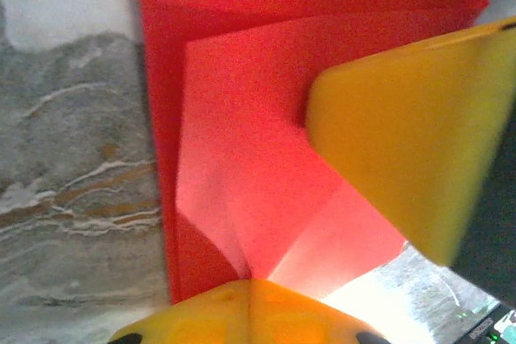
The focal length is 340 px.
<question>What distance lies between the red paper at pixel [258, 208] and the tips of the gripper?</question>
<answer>28 millimetres.</answer>
